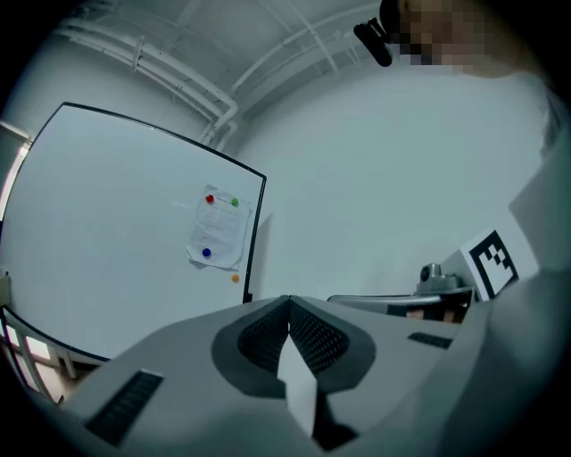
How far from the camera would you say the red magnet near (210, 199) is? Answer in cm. 46.8 cm.
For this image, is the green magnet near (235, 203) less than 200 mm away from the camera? No.
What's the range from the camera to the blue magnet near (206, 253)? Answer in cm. 43.3 cm.
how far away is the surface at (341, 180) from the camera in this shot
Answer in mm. 619 mm.
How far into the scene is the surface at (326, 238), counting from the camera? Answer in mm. 579 mm.
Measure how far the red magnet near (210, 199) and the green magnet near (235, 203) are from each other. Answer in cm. 10.8 cm.
